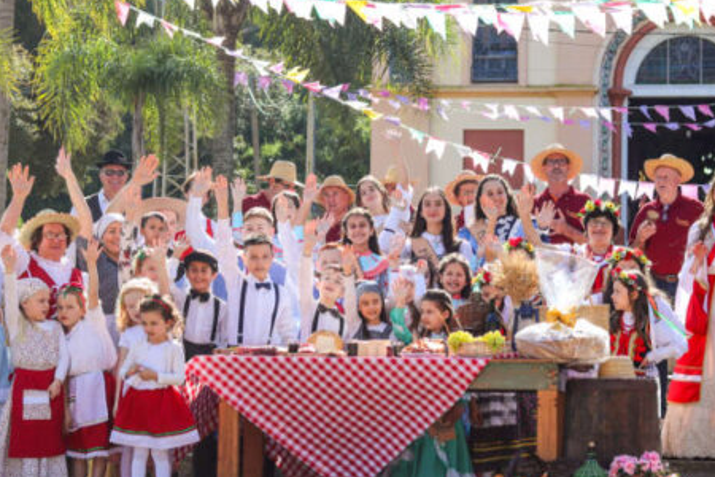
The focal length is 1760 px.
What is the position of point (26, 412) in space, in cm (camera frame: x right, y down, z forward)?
(-207, 109, 1107)

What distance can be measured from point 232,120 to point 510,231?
493 inches

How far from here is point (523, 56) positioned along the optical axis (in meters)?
28.8

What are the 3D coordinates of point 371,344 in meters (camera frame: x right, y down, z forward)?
(0.08, 0.65, 10.83)

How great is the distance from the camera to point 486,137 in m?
28.7

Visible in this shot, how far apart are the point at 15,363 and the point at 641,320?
407cm

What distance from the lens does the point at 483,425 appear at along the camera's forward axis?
36.9 feet

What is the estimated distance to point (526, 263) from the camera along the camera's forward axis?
38.8 feet

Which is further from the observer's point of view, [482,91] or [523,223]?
[482,91]

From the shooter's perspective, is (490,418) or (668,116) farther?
(668,116)

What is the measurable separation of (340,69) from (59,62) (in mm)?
3930

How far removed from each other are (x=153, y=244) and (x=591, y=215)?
10.2 feet

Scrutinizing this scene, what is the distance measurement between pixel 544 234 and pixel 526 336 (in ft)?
10.1

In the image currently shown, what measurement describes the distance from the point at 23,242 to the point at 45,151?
2948 centimetres

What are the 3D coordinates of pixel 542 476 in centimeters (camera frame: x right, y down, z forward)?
(109, 139, 1030)

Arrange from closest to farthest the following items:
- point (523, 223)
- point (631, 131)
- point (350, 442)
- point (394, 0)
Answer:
1. point (350, 442)
2. point (523, 223)
3. point (394, 0)
4. point (631, 131)

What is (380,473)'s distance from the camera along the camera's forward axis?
11.0m

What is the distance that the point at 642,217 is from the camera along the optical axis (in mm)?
13682

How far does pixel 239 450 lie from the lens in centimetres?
1099

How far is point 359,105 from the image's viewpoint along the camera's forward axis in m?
16.3

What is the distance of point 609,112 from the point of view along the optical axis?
28270 mm

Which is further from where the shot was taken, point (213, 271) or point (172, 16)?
point (172, 16)

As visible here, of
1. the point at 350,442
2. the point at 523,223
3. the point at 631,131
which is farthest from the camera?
the point at 631,131
